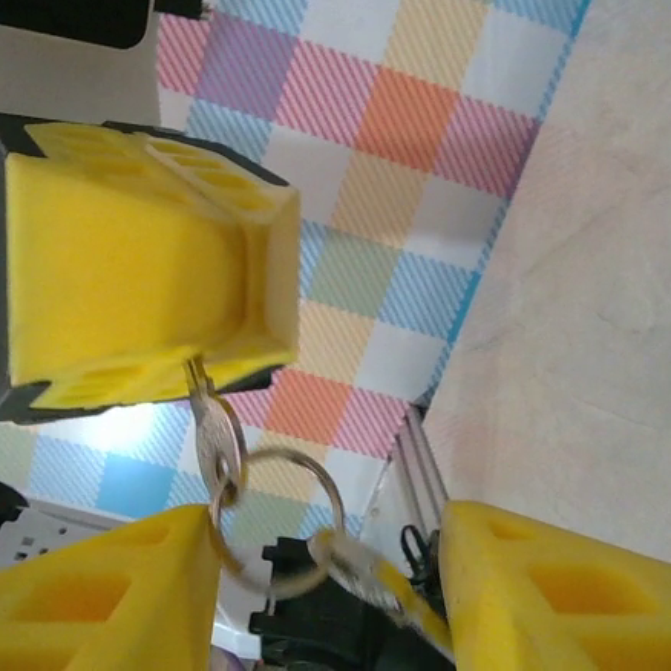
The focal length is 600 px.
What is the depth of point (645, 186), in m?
0.38
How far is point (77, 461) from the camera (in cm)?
74.4
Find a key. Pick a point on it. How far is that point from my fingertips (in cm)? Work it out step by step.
Where the fingertips would meet: at (327, 532), depth ≈ 9.3 cm
Key: at (221, 445), depth ≈ 8.9 cm
Forward = object depth − fingertip depth = 8.9 − 9.3 = -0.4 cm
Right of the fingertips ≈ -1.6 cm
Down from the fingertips ≈ -1.4 cm
Straight-line distance = √(forward² + right² + down²) = √((-0.4)² + (-1.6)² + (-1.4)²) = 2.2 cm
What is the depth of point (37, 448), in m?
0.74
